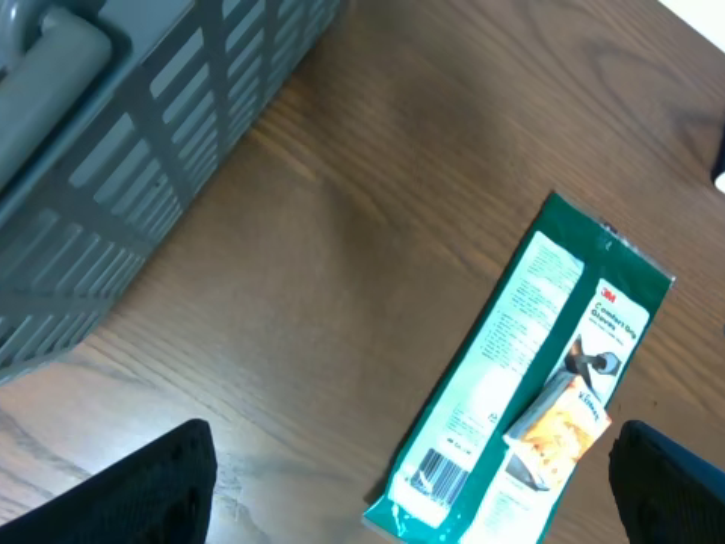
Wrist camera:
tool tip to the package at pixel (561,325), distance please
I estimate 331 millimetres.
Which side of the fingers is the barcode on, and how far over?
Close to 16 millimetres right.
Given the wrist camera frame, should the end effector be moved up or down to point directly at the barcode?
The answer is down.
Would a 70 millimetres advance of the TCP along its approach vector fall short of the barcode? Write 1 for yes and 0 for no.
1
